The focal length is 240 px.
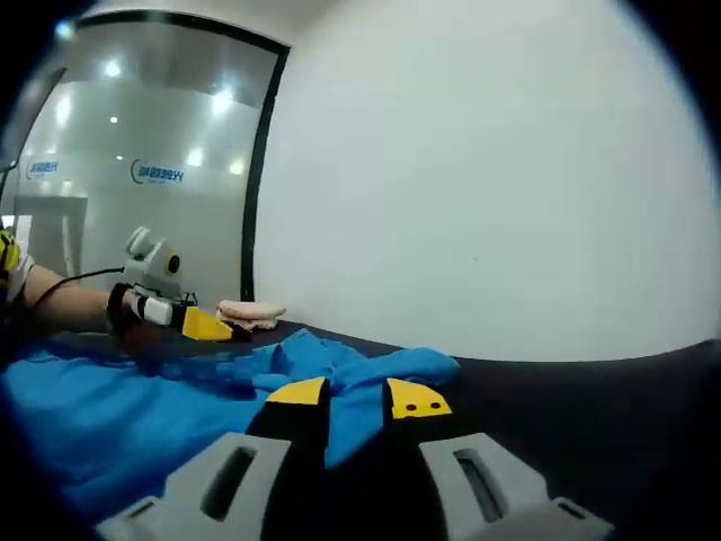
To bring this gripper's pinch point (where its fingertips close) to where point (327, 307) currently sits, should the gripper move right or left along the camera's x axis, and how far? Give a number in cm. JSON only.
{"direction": "left", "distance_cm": 9.1}

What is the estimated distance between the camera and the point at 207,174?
0.77 m

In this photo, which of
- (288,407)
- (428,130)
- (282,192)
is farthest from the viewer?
(282,192)

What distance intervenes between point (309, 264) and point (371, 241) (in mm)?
221

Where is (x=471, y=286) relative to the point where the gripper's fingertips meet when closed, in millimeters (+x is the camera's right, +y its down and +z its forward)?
(164, -29, 214)

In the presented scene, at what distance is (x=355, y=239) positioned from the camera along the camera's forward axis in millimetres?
515

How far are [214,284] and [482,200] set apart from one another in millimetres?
927

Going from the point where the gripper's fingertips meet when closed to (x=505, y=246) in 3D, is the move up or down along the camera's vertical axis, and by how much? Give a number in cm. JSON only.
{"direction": "up", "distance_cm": 9.1}

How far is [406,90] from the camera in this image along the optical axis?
414 millimetres

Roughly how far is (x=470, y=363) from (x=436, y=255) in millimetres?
186

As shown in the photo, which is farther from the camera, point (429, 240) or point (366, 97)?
point (366, 97)

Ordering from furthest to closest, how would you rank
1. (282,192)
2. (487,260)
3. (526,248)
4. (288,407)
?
(282,192)
(487,260)
(526,248)
(288,407)

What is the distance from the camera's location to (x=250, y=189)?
0.90 meters

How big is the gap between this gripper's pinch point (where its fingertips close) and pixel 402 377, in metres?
0.10

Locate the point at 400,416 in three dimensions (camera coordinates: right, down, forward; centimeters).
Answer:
(1.5, 5.4, 7.5)

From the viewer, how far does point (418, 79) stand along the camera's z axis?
389mm

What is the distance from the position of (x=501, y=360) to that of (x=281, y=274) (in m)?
0.66

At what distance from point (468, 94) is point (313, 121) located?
0.51 metres

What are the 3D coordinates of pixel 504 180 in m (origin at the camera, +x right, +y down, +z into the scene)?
(0.222, -0.137, 0.297)

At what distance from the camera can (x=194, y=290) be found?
0.75m

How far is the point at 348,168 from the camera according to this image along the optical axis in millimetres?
535

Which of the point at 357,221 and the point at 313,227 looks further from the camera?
the point at 313,227

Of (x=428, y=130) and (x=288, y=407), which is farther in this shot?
(x=428, y=130)

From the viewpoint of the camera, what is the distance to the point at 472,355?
0.34 metres

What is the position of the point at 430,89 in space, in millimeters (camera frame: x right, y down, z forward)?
(149, -376, 371)

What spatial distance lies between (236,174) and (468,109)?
0.92 meters

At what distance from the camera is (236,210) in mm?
878
